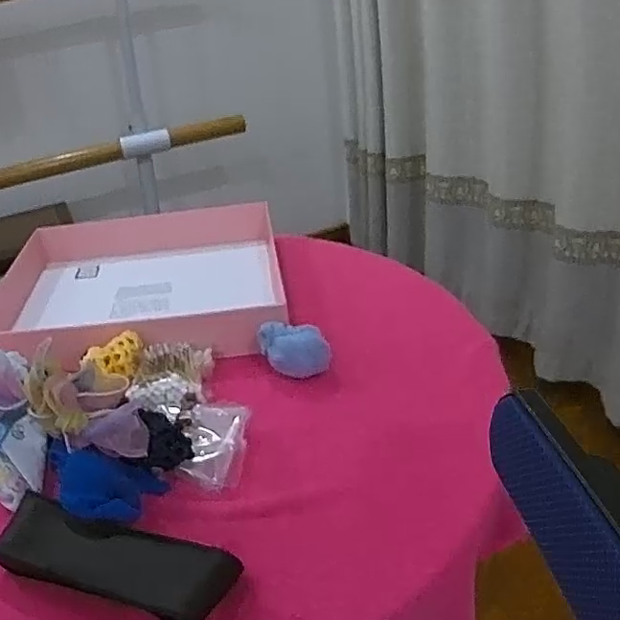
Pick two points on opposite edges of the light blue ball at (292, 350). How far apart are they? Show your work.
Physical span ≈ 5.7 cm
Edge pixels: (259, 350), (330, 350)
Span in pixels = 330 − 259 = 71 px
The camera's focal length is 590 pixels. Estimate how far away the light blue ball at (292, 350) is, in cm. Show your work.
Distance = focal length × physical span ÷ span in pixels = 590 × 5.7 ÷ 71 = 47.4 cm
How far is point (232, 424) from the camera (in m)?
0.40
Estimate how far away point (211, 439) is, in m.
0.39
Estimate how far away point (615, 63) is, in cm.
103.8
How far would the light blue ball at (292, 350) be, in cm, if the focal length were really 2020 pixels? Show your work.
Distance = focal length × physical span ÷ span in pixels = 2020 × 5.7 ÷ 71 = 162.2 cm
